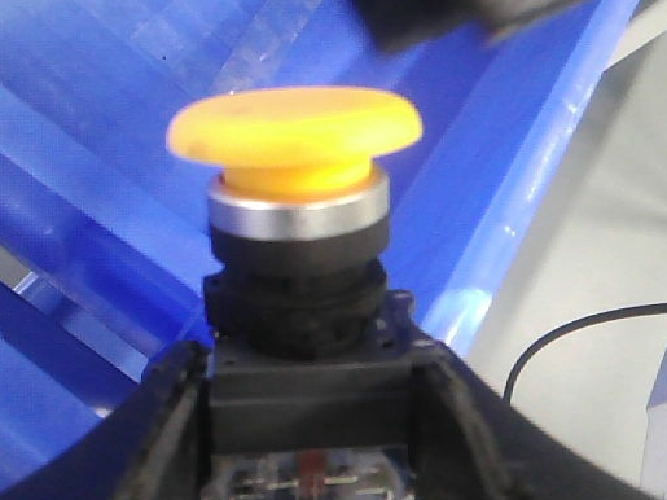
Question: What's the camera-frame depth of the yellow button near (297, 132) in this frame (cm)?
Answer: The depth is 8.9 cm.

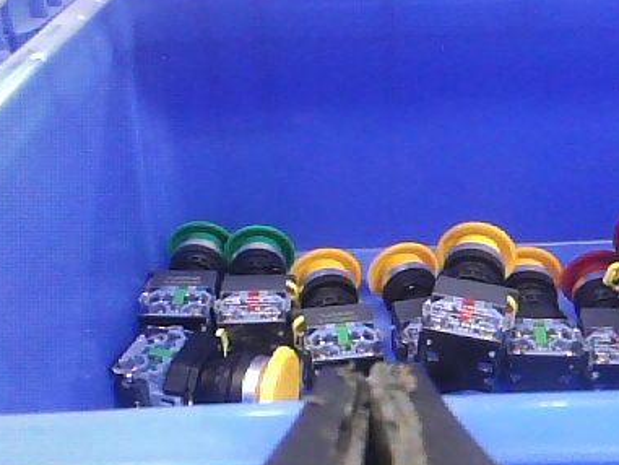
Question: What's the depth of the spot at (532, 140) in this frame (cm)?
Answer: The depth is 43.5 cm.

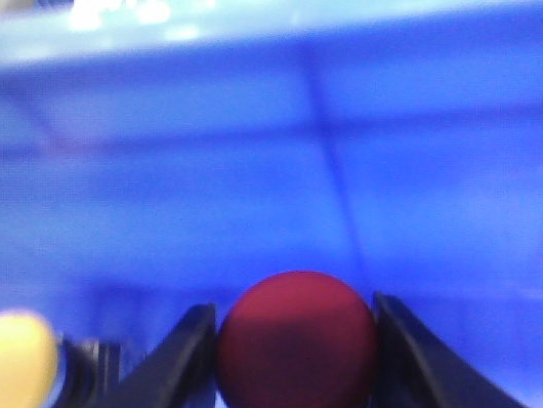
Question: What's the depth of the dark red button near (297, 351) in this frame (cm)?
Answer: The depth is 10.0 cm.

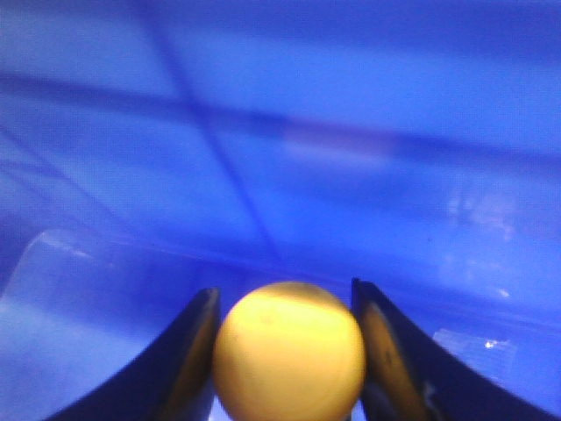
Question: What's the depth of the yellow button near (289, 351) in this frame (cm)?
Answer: The depth is 10.1 cm.

